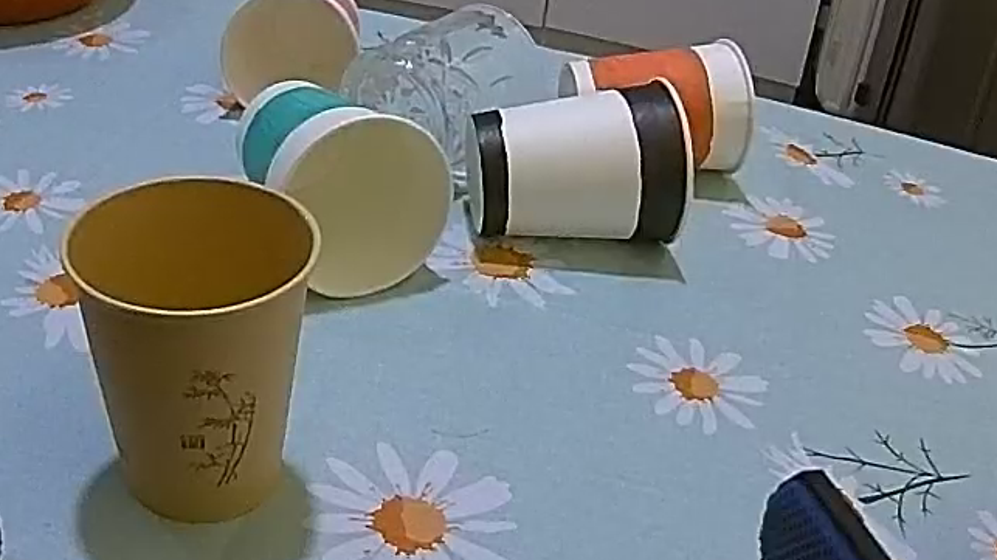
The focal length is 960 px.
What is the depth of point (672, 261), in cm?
42.5
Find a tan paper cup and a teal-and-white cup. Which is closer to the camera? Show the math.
Tan paper cup: at (191, 275), depth ≈ 28.6 cm
Teal-and-white cup: at (371, 177), depth ≈ 36.4 cm
Comparison: 28.6 < 36.4
Closer to the camera: tan paper cup
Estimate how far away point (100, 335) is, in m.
0.239
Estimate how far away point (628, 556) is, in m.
0.276
